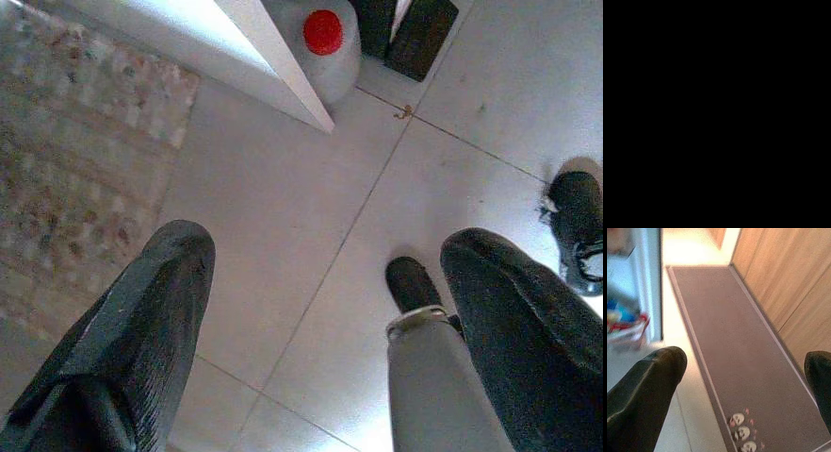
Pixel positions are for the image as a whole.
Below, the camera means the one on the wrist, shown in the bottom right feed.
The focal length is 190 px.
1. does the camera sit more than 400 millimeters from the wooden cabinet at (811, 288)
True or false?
True
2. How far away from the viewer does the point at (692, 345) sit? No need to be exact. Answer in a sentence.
The distance from the camera to the point at (692, 345) comes out to 939 millimeters.
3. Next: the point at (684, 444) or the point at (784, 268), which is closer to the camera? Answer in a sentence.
Measured from the camera, the closer of the point at (684, 444) and the point at (784, 268) is the point at (684, 444).
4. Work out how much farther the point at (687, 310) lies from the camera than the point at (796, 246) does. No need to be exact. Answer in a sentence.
Relative to the camera, the point at (687, 310) is deeper than the point at (796, 246) by 202 millimeters.
